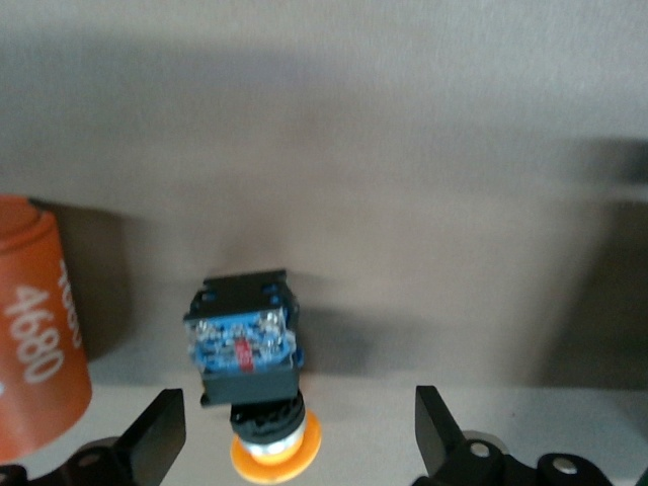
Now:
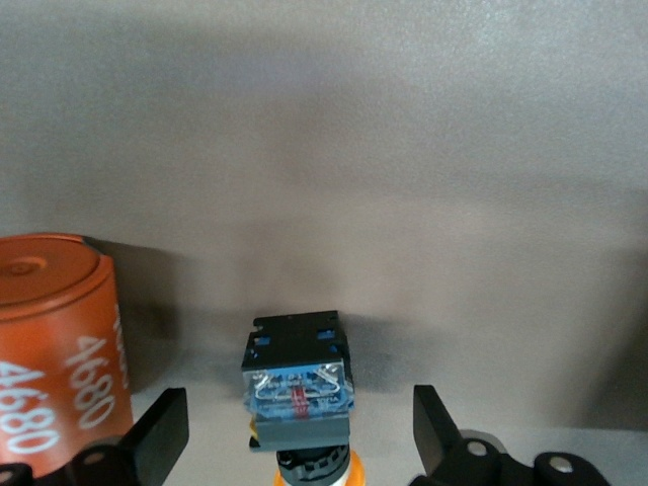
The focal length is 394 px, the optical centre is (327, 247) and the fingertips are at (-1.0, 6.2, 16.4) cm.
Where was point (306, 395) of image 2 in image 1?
[249, 346]
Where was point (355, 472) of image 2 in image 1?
[312, 431]
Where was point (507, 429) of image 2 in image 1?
[466, 392]
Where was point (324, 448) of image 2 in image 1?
[273, 402]
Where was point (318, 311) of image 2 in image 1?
[267, 271]
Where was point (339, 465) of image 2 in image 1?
[291, 420]
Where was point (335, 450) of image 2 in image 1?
[286, 405]
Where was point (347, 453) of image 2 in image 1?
[300, 410]
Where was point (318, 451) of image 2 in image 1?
[267, 405]
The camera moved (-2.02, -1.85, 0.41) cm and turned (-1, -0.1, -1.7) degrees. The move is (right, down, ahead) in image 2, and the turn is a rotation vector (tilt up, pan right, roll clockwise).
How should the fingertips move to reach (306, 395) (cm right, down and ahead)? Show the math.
Same point in image 1: (249, 346)
Lens distortion: small
With the camera's turn undone = (249, 346) rotated by (1, 0.1, 1.7) degrees = (247, 336)
Shift in x = 247 - 306 = -59 px
Pixels from centre = 247 - 327 = -80 px
Depth = (focal length * move right - pixels from centre * move ahead) / shift = (394 * (-2.02) - (-80) * 0.41) / (-59) = (-795.88 - (-32.8)) / (-59) = -763.08 / (-59) = 12.9 cm
Right of the camera = (x - centre x) * depth / focal length = (306 - 327) * 12.9 / 394 = -0.7 cm
Down from the camera = (y - centre y) * depth / focal length = (395 - 247) * 12.9 / 394 = 4.8 cm
From the fingertips = (right, down, depth) - fingertips = (-0.7, 4.8, 12.9) - (-1.0, 6.2, 16.4) = (0.3, -1.4, -3.5) cm
Between the fingers? maybe
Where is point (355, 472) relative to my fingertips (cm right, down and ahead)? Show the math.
Same point in image 1: (312, 431)
Lens distortion: small
With the camera's turn undone = (312, 431) rotated by (1, 0.1, 1.7) degrees = (307, 422)
Shift in y = 422 - 472 = -50 px
Pixels from centre = 422 - 247 = 175 px
Depth = (focal length * move down - pixels from centre * move ahead) / shift = (394 * (-1.85) - 175 * 0.41) / (-50) = (-728.9 - 71.75) / (-50) = -800.65 / (-50) = 16.0 cm
Right of the camera = (x - centre x) * depth / focal length = (355 - 327) * 16.0 / 394 = 1.1 cm
Down from the camera = (y - centre y) * depth / focal length = (472 - 247) * 16.0 / 394 = 9.1 cm
From the fingertips = (right, down, depth) - fingertips = (1.1, 9.1, 16.0) - (-1.0, 6.2, 16.4) = (2.1, 2.9, -0.4) cm
Between the fingers? no
